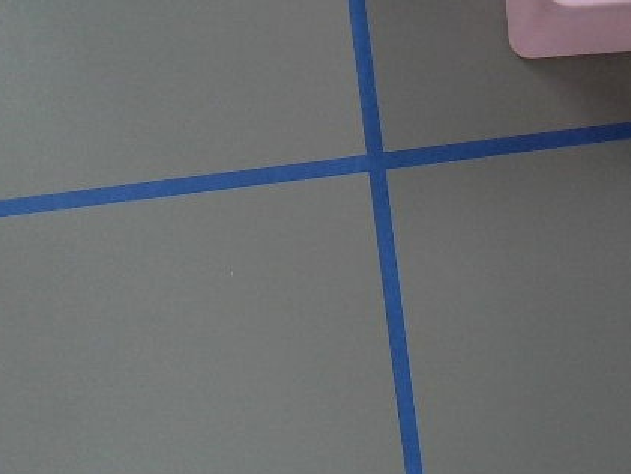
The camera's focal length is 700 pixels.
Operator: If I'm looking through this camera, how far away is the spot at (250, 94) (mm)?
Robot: 415 millimetres
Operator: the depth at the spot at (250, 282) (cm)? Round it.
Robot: 41 centimetres
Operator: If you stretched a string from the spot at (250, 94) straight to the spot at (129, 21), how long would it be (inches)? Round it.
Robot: 3 inches
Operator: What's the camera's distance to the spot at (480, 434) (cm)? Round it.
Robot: 39 centimetres
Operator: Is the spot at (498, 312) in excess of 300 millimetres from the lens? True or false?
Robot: true
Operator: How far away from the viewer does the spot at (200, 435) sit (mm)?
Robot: 405 millimetres
